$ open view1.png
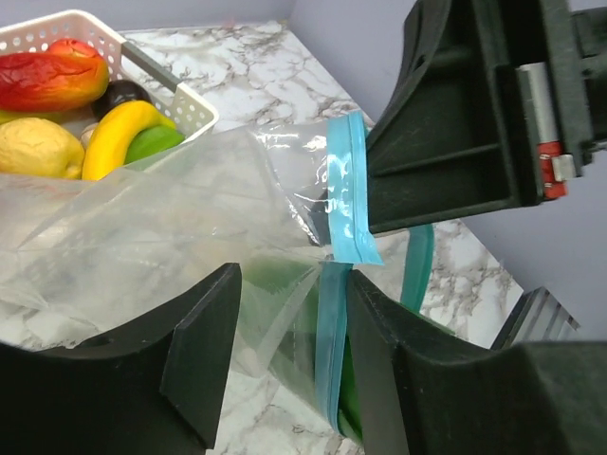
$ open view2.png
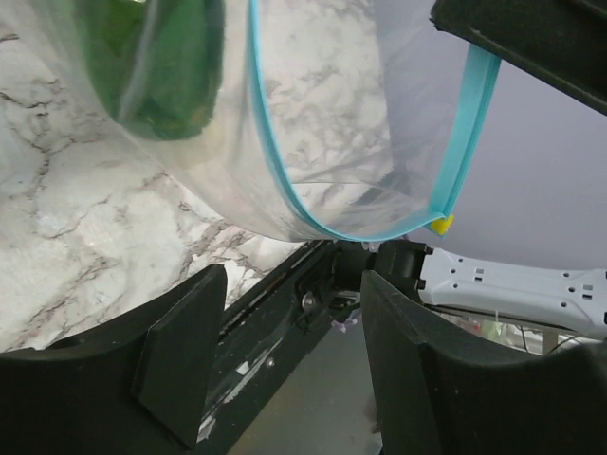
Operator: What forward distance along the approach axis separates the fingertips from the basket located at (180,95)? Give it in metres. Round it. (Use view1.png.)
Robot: 0.32 meters along the approach axis.
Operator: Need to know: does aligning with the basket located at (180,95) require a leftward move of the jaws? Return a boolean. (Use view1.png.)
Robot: true
